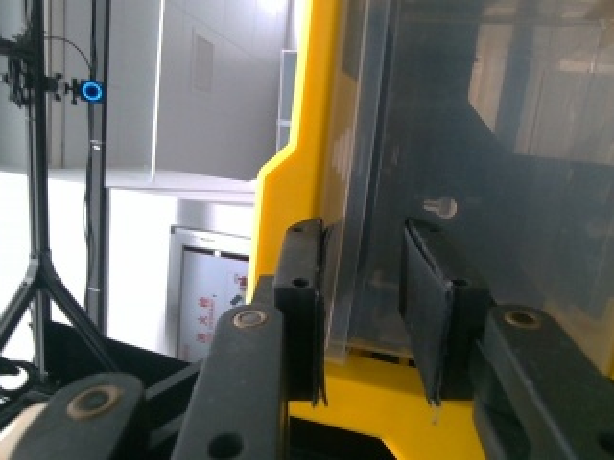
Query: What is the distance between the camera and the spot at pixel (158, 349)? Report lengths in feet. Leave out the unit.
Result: 5.1
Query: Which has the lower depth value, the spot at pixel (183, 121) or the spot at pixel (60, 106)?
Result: spot at pixel (60, 106)
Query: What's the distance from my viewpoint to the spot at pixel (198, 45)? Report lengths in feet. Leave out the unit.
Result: 7.9
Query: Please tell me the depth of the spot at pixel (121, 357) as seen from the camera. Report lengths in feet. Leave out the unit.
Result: 4.4
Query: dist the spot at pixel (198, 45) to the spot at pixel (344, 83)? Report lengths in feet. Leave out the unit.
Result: 8.5
